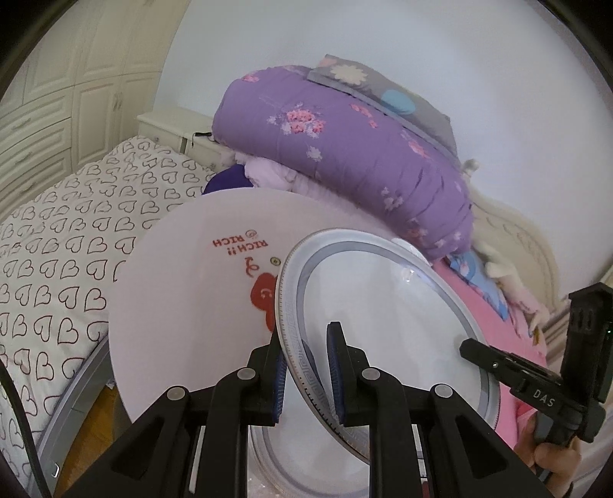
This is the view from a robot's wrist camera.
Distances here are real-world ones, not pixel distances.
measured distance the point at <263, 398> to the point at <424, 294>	186 mm
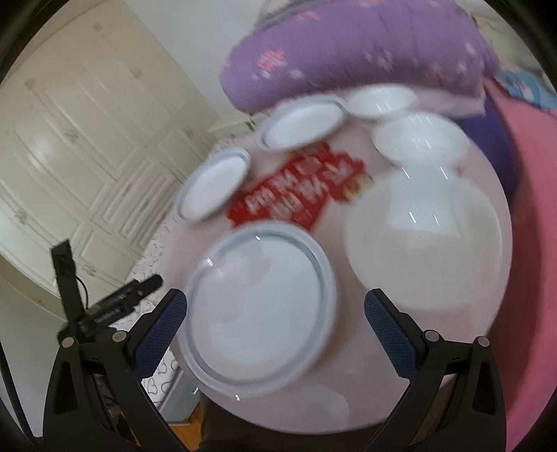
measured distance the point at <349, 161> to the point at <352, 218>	172 mm
